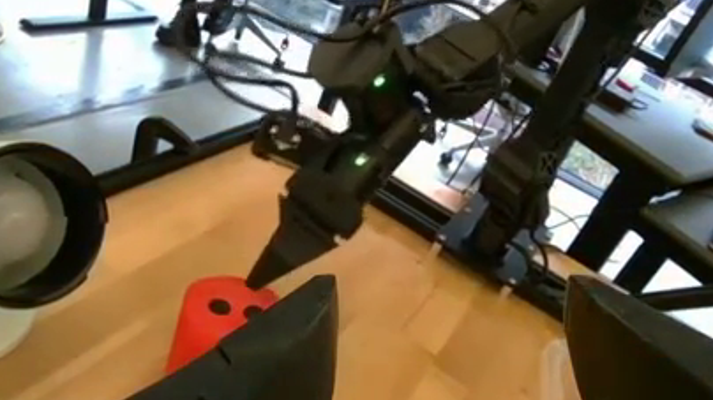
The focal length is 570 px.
Which way is the red die at column 221, row 303 from the fingertips, left or right, and how far?
Answer:
157 millimetres to the left
Looking down the gripper's axis, how far ahead of the tips is the red die at column 221, row 303?
Answer:
around 326 millimetres
how far is the red die at column 221, row 303 off the gripper line vertically in the hand cam
Answer:
189 millimetres down
